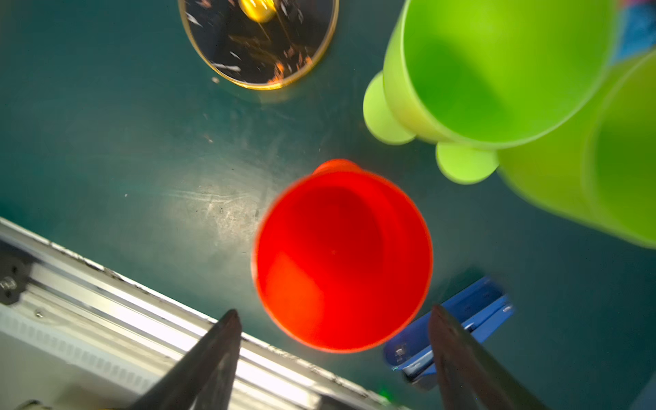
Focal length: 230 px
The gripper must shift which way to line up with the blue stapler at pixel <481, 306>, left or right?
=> right
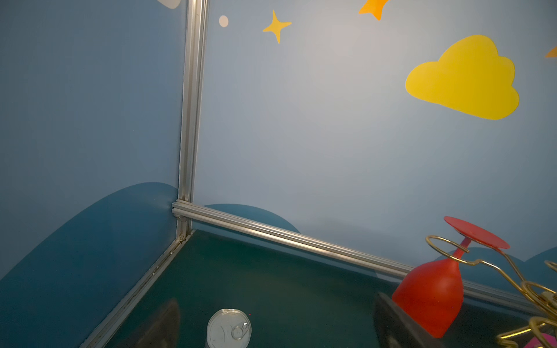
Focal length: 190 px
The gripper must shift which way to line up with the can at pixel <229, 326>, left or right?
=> left
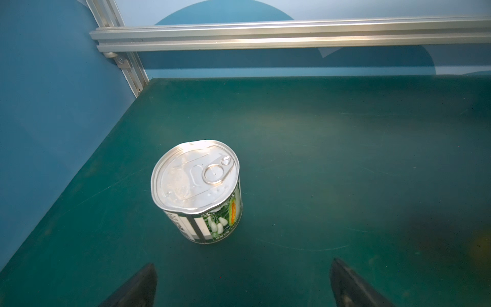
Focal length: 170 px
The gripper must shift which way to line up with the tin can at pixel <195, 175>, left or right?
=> left
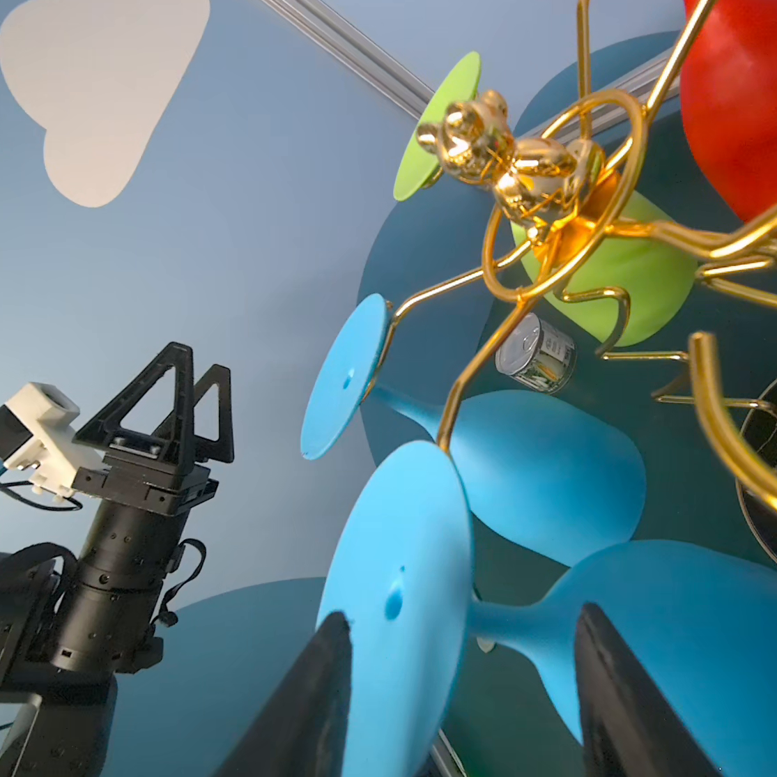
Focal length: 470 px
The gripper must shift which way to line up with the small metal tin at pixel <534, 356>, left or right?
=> right
